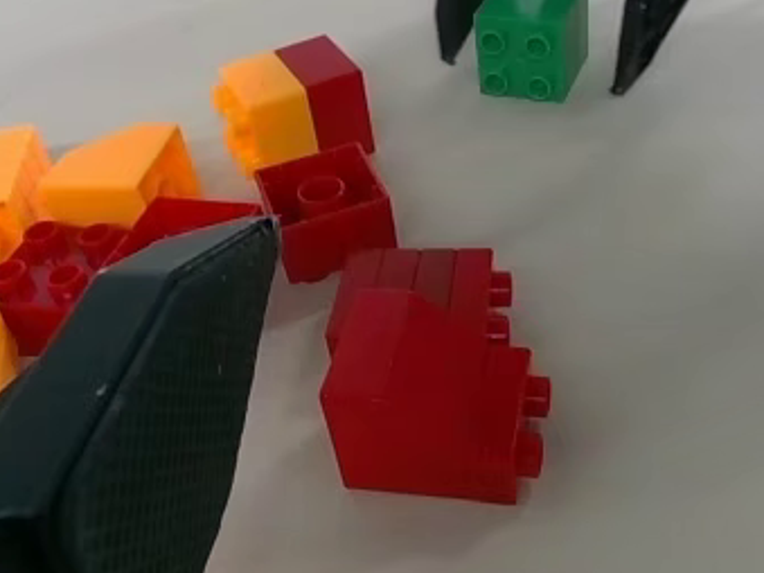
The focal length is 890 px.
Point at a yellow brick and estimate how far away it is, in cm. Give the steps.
Position in the image: (262, 104)
Edges: (227, 122), (306, 97)
Size in the image = √((306 - 227)² + (122 - 97)²) = 83 px
True size ≈ 2.5 cm
Depth = focal length · true size / size in the image = 890 · 2.5 / 83 = 26.8 cm
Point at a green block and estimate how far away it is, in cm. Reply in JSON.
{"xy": [532, 12], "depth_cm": 29.7}
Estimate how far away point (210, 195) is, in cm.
27.6
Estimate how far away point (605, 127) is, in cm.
29.1
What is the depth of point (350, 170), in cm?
25.1
